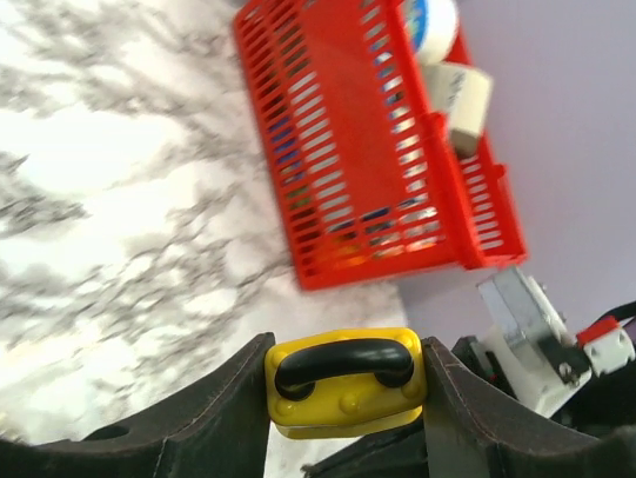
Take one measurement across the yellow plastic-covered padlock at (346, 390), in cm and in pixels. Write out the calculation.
Physical size: about 3.1 cm
Endpoints: (341, 330), (350, 435)
Apparent size = sqrt((350 - 341)^2 + (435 - 330)^2) = 105 px
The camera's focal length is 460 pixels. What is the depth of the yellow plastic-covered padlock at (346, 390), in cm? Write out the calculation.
Distance from the camera = focal length * physical size / apparent size = 460 * 3.1 / 105 = 13.6 cm
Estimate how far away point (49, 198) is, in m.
0.344
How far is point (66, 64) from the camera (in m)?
0.385
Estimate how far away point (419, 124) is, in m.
0.463
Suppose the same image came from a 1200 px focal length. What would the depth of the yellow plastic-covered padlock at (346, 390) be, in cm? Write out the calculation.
Distance from the camera = focal length * physical size / apparent size = 1200 * 3.1 / 105 = 35.4 cm
